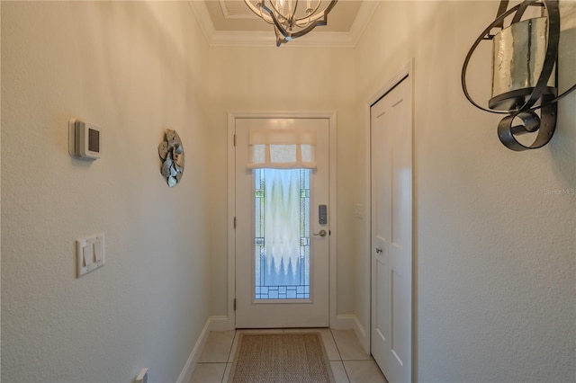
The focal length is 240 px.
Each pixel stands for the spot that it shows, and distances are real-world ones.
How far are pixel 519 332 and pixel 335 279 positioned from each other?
5.43ft

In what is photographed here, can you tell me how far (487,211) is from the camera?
0.85 metres

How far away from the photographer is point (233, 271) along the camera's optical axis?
7.48 ft

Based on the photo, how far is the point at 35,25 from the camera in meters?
0.63

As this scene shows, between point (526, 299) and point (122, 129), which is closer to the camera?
point (526, 299)

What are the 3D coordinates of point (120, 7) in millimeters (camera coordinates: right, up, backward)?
(-698, 765, -979)

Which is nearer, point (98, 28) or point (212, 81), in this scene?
point (98, 28)

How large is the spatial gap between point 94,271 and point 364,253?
1.83 metres

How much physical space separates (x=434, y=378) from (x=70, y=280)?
5.14 feet

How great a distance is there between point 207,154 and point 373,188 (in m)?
1.53

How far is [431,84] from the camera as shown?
1.17m

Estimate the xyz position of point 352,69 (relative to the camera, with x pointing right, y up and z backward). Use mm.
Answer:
(636, 1206, -2328)

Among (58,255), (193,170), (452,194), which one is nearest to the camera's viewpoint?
(58,255)

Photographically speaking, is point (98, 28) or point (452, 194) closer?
point (98, 28)

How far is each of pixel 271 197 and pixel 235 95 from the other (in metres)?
1.05

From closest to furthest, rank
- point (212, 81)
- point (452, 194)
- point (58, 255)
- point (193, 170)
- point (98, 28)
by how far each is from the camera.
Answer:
1. point (58, 255)
2. point (98, 28)
3. point (452, 194)
4. point (193, 170)
5. point (212, 81)

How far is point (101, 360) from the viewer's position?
858mm

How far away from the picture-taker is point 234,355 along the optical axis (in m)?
1.94

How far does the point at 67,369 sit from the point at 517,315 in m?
1.41

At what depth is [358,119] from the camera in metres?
2.22

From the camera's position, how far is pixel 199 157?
2.01 metres

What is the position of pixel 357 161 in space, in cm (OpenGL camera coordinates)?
(67, 29, -226)

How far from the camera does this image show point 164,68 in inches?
54.8
